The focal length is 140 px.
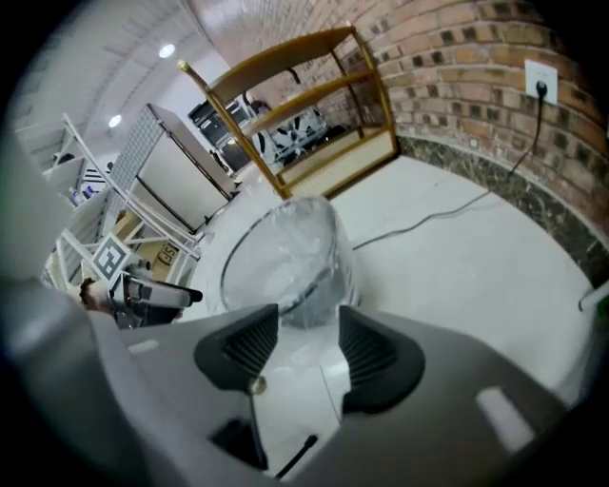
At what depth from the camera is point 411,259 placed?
1.119 feet

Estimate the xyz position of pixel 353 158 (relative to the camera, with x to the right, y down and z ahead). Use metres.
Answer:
(0.217, -0.364, 0.589)

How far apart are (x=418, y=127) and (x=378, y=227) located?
53.0cm

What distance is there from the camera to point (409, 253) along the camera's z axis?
353mm

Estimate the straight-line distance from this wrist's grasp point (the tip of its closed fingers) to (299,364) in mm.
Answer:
345

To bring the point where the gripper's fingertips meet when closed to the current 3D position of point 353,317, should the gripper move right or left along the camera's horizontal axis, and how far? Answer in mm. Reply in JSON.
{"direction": "right", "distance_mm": 40}

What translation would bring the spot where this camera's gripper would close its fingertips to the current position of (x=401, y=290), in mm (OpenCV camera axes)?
(245, 79, 203)

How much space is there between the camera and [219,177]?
1.88 m

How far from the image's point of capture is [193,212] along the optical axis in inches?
72.53

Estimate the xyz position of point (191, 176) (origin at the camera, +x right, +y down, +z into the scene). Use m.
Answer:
(-1.523, -0.822, 1.531)

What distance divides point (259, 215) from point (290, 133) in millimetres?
861

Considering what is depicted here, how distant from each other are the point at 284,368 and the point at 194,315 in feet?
2.21

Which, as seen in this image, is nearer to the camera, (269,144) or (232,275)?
(232,275)

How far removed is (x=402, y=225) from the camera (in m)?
0.42

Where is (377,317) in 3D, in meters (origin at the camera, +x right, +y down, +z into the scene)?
(0.046, 0.051, 0.080)

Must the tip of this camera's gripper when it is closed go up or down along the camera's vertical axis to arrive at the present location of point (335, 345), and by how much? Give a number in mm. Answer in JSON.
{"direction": "down", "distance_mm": 212}

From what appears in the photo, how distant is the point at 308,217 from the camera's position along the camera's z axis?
27.4 cm

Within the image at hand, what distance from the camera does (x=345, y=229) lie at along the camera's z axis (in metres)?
0.53

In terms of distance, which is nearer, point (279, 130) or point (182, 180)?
point (279, 130)

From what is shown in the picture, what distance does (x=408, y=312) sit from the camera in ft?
0.89

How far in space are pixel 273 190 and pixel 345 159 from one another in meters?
0.78

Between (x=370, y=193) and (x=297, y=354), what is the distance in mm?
649

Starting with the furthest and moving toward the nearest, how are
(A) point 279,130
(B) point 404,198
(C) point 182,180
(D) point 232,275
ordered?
(C) point 182,180 > (A) point 279,130 > (B) point 404,198 > (D) point 232,275

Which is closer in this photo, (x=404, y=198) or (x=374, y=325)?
(x=374, y=325)

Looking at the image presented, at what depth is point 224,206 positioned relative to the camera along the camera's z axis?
1.93 metres

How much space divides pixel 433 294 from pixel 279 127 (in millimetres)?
1539

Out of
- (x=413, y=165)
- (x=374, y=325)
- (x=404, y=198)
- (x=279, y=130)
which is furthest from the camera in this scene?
(x=279, y=130)
